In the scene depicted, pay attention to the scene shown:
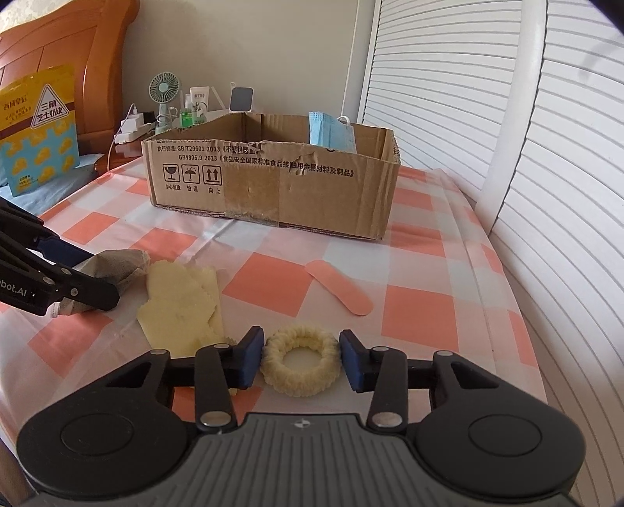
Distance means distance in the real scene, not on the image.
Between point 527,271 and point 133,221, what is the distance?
0.478 metres

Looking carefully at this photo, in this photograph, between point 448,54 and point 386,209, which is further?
point 448,54

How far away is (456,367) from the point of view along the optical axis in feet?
0.263

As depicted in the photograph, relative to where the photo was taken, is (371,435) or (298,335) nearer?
(371,435)

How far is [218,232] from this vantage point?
0.851 feet

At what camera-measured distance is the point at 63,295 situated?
0.380ft

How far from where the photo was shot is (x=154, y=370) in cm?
7.4

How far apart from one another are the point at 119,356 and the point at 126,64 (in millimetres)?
1122

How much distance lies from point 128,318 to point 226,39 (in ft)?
3.378

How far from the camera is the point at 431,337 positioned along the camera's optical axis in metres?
0.179

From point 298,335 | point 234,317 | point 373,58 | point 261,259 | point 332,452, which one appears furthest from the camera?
point 373,58

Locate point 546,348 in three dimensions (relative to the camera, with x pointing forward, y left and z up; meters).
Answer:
(0.257, -0.300, -0.099)

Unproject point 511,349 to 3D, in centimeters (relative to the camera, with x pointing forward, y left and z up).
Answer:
(16.9, -15.3, -6.0)

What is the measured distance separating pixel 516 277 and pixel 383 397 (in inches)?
14.60

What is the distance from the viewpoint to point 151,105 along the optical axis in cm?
84.5

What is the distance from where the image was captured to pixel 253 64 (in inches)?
32.76

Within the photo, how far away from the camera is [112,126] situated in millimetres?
689

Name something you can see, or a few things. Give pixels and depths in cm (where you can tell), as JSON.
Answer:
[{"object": "cream fluffy hair tie", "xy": [300, 365]}, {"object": "pink adhesive bandage", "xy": [337, 287], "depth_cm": 21.5}]
